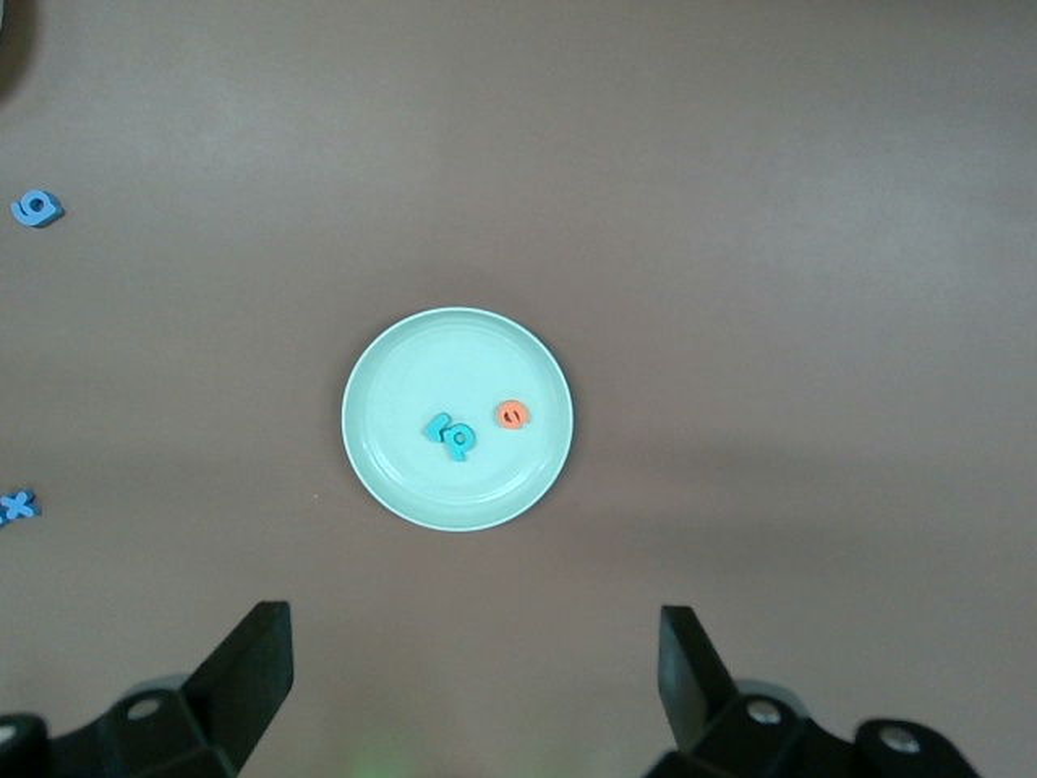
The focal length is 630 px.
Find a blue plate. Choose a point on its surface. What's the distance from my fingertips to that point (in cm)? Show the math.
Where the fingertips would meet: at (481, 619), depth: about 16.4 cm
Blue plate: at (456, 363), depth: about 54.8 cm
Forward = object depth - fingertip depth = 54.8 - 16.4 = 38.4 cm
Right of the fingertips: about -4.7 cm
Down from the fingertips: about -8.4 cm
Total distance = sqrt(forward^2 + right^2 + down^2) = sqrt(38.4^2 + (-4.7)^2 + (-8.4)^2) = 39.6 cm
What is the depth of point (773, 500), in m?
0.587
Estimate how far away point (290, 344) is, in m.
0.547
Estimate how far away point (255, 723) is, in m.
0.129
